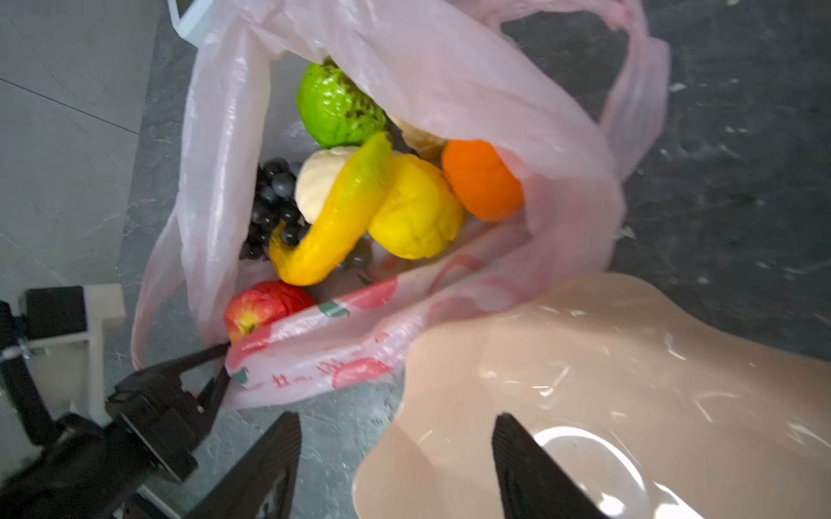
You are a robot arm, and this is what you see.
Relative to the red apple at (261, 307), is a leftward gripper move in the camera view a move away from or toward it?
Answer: toward
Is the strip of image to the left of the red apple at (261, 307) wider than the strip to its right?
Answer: no
